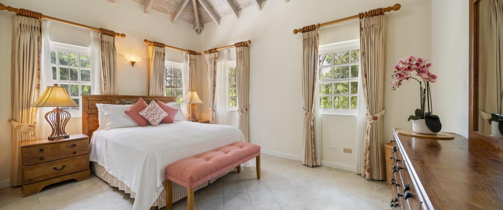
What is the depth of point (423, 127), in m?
1.604
